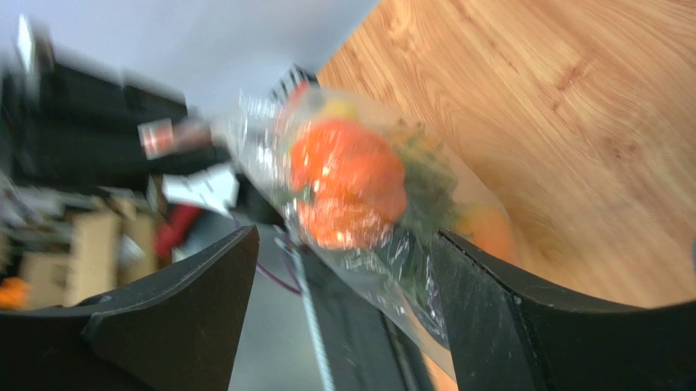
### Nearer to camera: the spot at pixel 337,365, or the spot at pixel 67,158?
The spot at pixel 67,158.

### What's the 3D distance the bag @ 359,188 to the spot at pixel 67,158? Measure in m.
0.145 meters.

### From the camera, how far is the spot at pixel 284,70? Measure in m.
0.705 meters.

